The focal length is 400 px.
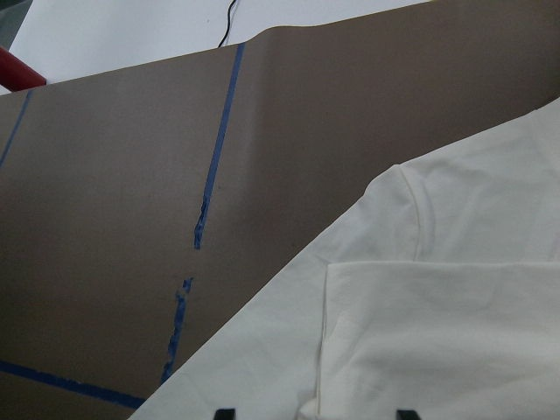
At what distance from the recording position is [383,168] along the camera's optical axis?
0.349 m

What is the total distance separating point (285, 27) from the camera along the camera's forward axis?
46.4 cm

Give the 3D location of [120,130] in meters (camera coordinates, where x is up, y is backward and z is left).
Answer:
(0.100, -0.519, 0.206)

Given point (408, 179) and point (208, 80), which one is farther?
point (208, 80)

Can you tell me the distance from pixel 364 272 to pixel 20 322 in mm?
399

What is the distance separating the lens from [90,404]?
0.380m

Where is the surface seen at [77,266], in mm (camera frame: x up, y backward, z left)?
(-65, -458, 230)

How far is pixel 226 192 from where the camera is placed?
409 mm

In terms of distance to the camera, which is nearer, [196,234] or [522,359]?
[522,359]

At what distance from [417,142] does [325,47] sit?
158 millimetres

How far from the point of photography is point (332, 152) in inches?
14.76

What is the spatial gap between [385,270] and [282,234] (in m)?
0.098

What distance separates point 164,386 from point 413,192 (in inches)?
10.64

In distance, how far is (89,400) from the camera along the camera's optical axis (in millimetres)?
382

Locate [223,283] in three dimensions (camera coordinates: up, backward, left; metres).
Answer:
(-0.069, -0.370, 0.053)

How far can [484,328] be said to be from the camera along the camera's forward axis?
272 mm

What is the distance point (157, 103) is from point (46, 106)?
0.232 meters

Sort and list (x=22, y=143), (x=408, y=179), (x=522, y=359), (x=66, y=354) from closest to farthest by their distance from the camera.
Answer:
(x=522, y=359)
(x=408, y=179)
(x=66, y=354)
(x=22, y=143)

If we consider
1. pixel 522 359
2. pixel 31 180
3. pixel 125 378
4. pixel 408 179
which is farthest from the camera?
pixel 31 180

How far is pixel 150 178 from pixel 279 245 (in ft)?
0.628

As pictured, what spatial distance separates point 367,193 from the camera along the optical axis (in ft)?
1.130

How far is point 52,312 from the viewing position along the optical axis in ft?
1.465
